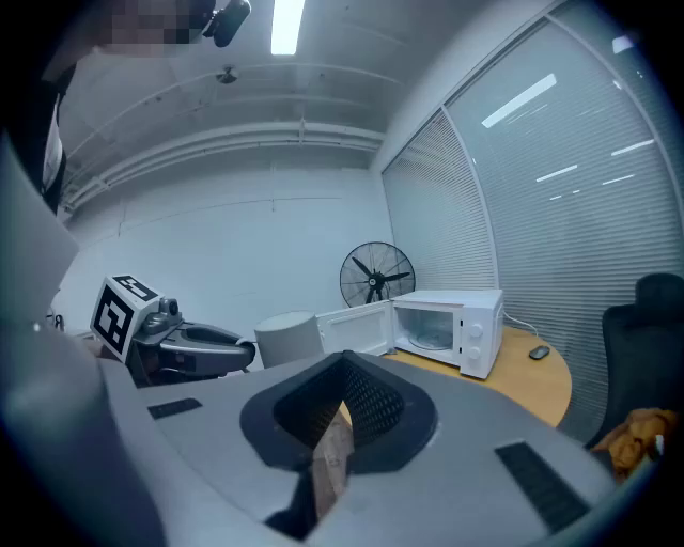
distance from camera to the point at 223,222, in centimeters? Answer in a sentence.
In camera coordinates, the point at 223,222 has a depth of 154.8 centimeters.
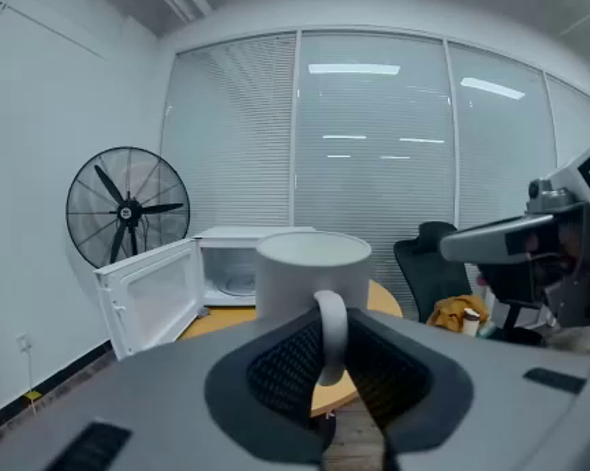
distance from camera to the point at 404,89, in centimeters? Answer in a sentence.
In camera coordinates, the point at 404,89 has a depth of 103.3 centimeters.
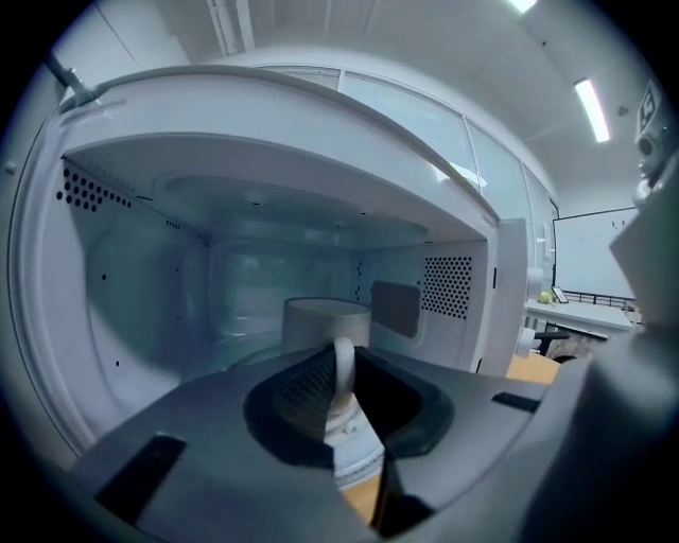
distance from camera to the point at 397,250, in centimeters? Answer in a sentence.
In camera coordinates, the point at 397,250 has a depth of 23.6 centimeters.
